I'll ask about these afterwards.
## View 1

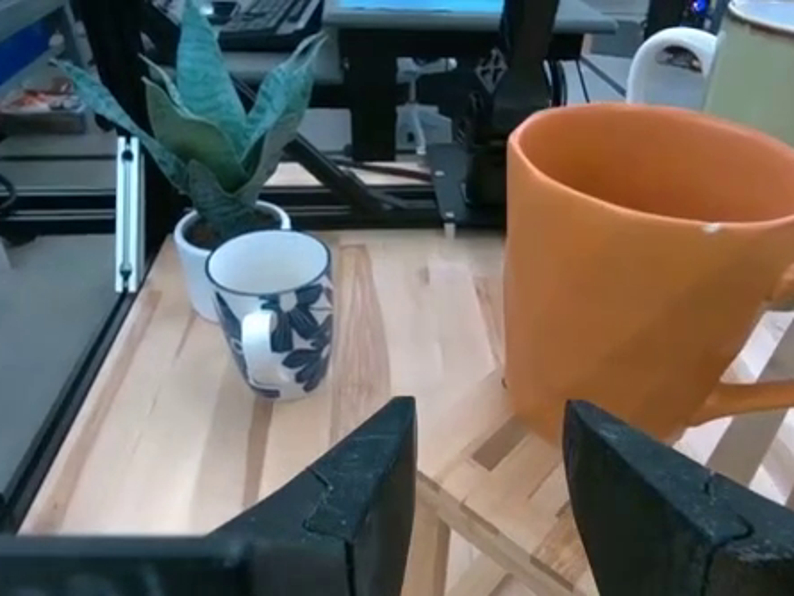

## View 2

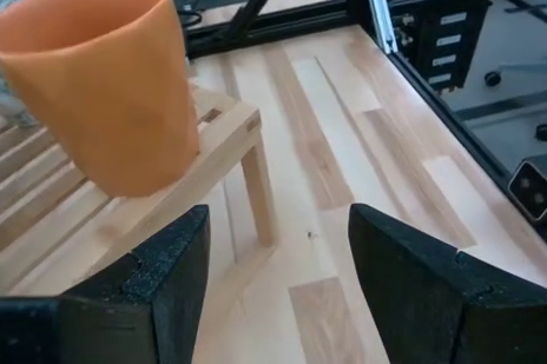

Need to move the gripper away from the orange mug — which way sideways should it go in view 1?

left

